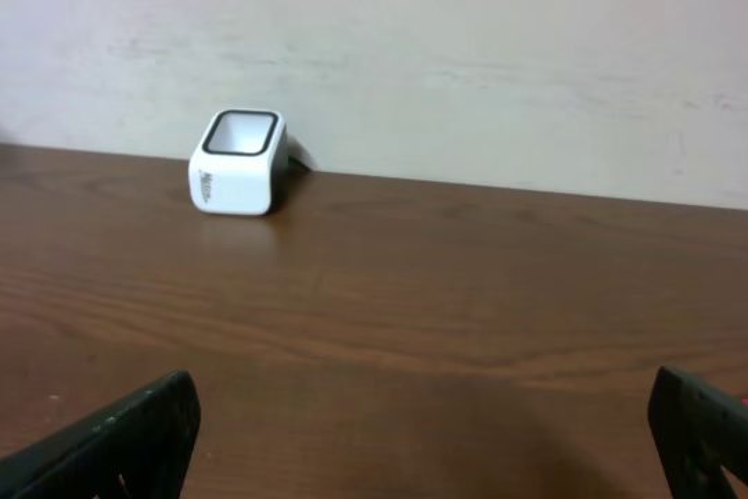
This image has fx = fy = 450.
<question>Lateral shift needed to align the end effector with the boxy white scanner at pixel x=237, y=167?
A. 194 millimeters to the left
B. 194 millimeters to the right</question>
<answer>A</answer>
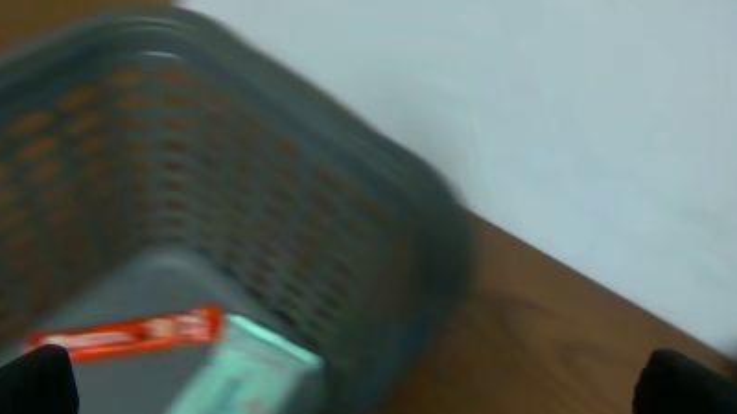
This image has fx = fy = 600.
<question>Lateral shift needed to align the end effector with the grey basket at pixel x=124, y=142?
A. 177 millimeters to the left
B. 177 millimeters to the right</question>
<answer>A</answer>
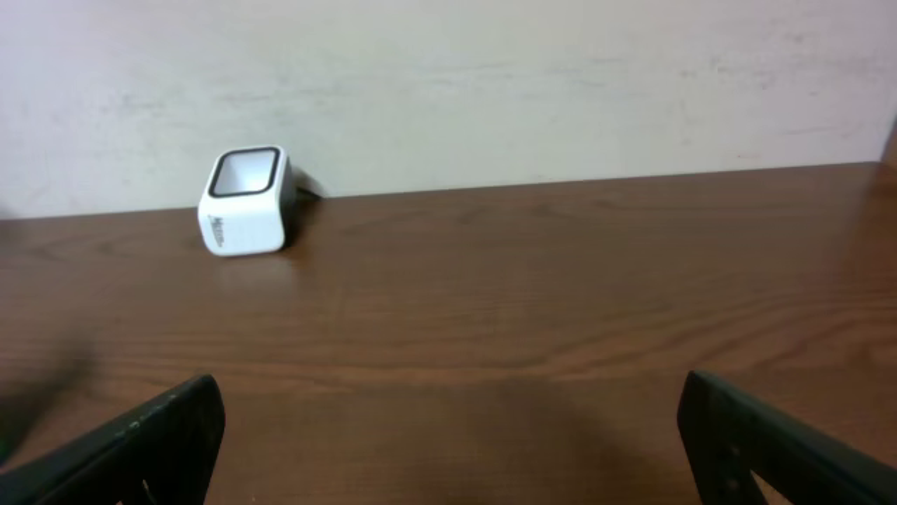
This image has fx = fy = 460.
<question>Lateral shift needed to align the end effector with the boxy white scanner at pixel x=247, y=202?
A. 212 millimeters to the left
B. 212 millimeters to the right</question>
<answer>A</answer>
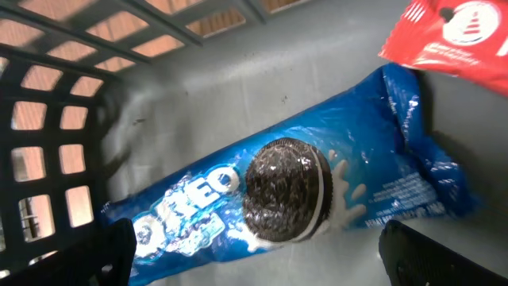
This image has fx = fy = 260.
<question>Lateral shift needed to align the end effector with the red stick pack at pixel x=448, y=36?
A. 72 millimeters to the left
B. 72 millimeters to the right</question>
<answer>B</answer>
